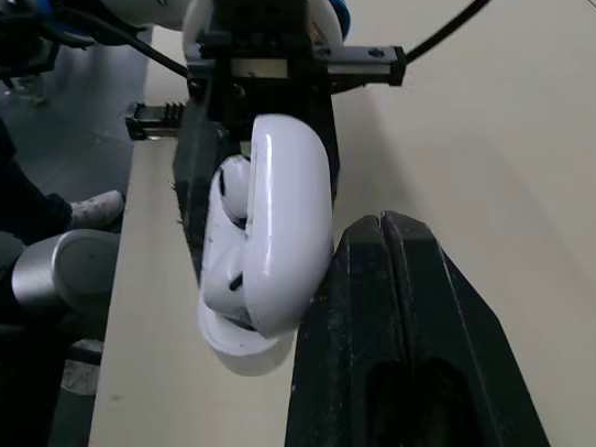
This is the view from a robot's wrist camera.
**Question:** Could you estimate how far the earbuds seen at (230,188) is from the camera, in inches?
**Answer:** About 3.4 in from the camera.

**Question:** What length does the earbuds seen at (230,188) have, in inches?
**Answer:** 0.5 in or so.

